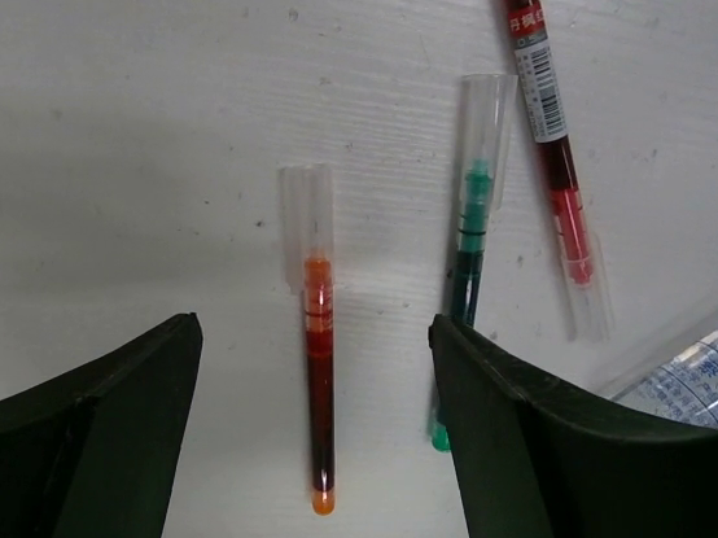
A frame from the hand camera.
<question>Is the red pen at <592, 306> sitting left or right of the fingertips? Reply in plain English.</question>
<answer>I'm going with right.</answer>
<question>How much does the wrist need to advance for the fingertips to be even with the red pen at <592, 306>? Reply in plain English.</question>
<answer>1.1 inches.</answer>
